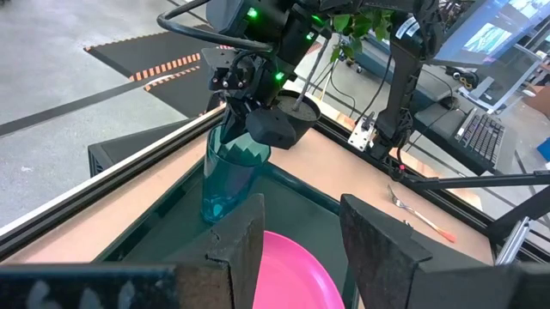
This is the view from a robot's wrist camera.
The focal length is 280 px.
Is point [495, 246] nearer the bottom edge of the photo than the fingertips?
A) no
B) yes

B

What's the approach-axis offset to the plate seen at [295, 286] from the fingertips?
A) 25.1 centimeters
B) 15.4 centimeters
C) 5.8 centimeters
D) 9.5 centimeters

A

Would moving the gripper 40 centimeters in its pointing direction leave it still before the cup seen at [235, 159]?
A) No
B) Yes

A

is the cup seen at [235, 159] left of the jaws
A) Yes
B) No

A

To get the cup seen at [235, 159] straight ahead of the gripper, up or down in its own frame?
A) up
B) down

B

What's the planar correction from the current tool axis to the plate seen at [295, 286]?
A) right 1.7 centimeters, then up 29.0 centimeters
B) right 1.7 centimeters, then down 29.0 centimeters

B

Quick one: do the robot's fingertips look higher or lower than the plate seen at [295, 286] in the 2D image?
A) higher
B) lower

A

